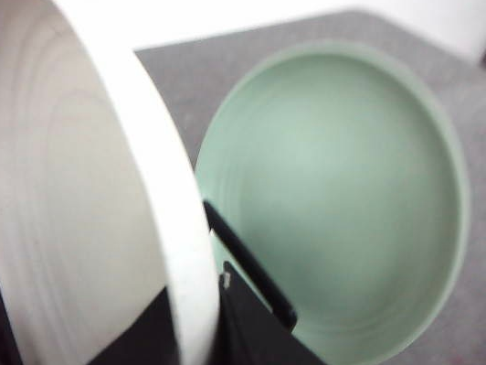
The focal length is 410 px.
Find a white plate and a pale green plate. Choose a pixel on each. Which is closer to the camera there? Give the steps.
White plate: at (90, 203), depth ≈ 17.5 cm
Pale green plate: at (331, 162), depth ≈ 28.4 cm
Depths: 17.5 < 28.4
Closer: white plate
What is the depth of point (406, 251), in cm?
24.2
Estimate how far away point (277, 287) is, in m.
0.263
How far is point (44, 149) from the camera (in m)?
0.194
